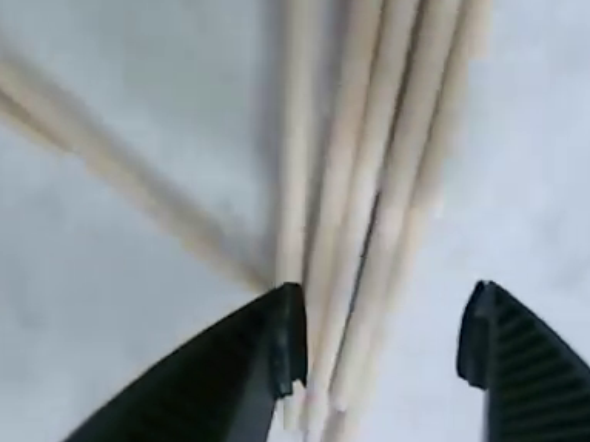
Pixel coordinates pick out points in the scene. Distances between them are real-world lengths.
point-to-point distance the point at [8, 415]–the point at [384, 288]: 105 millimeters
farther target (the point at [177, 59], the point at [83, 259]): the point at [83, 259]
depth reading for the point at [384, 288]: 160 millimeters
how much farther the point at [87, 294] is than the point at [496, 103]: 30 millimeters
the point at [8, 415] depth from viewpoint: 187 millimeters
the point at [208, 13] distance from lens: 137 millimeters
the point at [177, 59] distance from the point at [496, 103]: 65 millimeters
